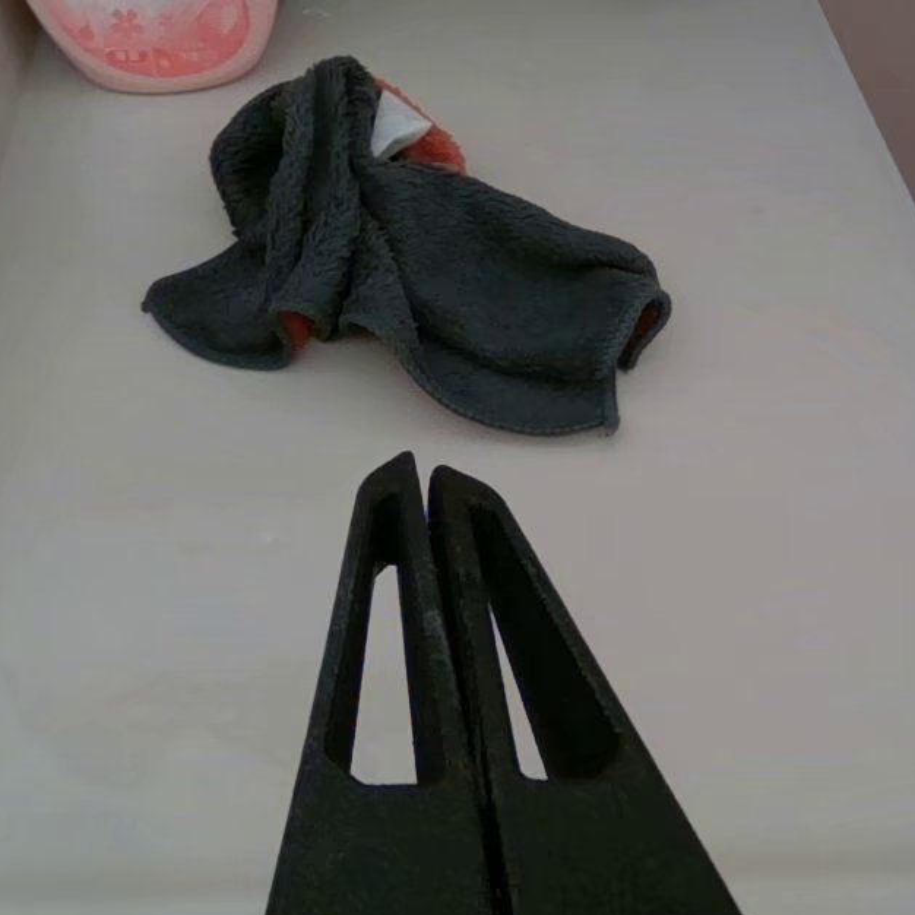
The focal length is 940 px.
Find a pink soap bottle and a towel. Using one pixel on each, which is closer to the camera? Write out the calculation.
Pink soap bottle: pixel (149, 46), depth ~ 36.3 cm
Towel: pixel (390, 250), depth ~ 31.9 cm
Depths: 31.9 < 36.3
Closer to the camera: towel
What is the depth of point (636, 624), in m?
0.285
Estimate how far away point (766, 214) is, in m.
0.371
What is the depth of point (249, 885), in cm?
24.8
